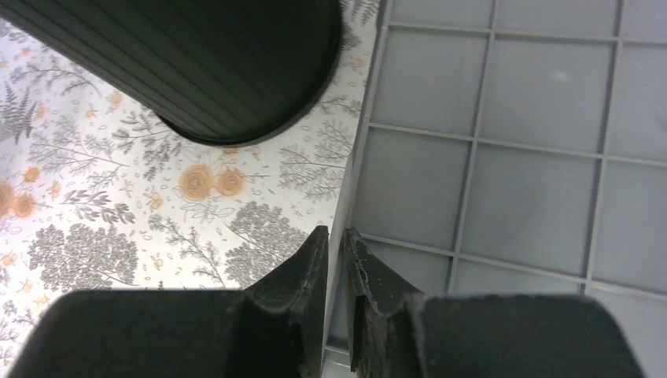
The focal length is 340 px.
Question: Quick sanity check: the spot at pixel (39, 97) more than 0.7 m out from the camera?
Answer: No

Question: Quick sanity check: the spot at pixel (322, 81) more than 0.2 m out from the camera?
Answer: Yes

Question: Quick sanity check: the spot at pixel (164, 331) more than 0.02 m out from the camera?
Answer: Yes

